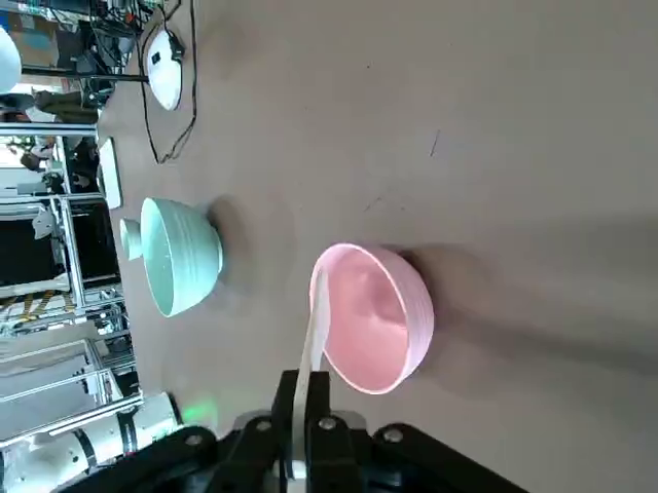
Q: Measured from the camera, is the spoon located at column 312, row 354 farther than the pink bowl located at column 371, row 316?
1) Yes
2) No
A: 2)
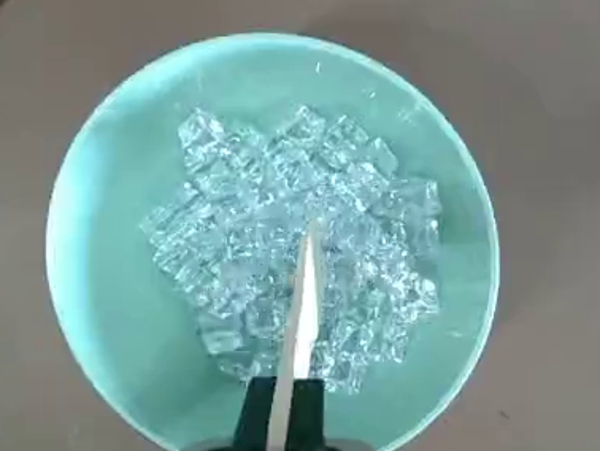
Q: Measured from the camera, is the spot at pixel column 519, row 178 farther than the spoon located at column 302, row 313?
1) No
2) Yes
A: 2)
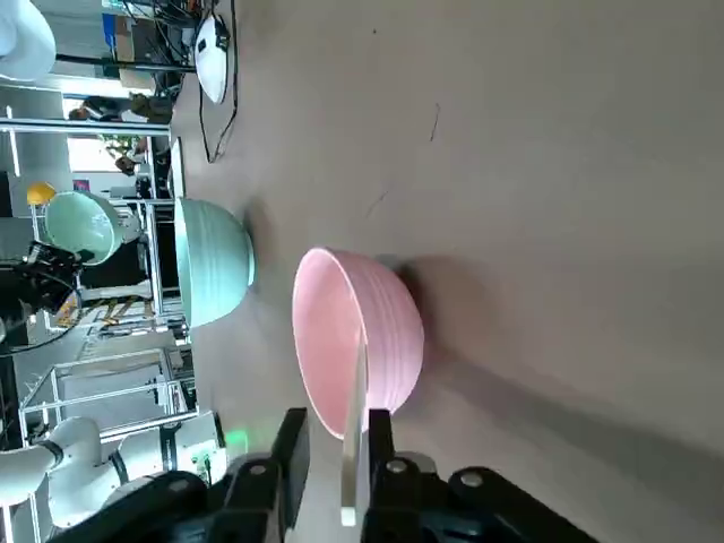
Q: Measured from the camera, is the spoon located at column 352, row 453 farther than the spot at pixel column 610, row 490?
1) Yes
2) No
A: 2)
